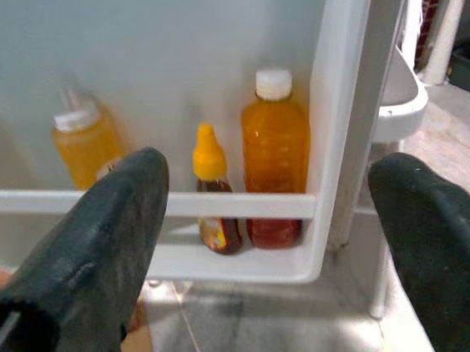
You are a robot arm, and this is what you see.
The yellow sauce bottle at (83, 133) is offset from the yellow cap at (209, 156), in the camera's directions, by 11 cm to the left, 2 cm up and 0 cm back.
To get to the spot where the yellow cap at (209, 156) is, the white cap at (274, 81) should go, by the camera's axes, 6 cm to the left, 6 cm down and 3 cm forward.
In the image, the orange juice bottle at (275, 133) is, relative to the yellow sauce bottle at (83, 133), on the right.
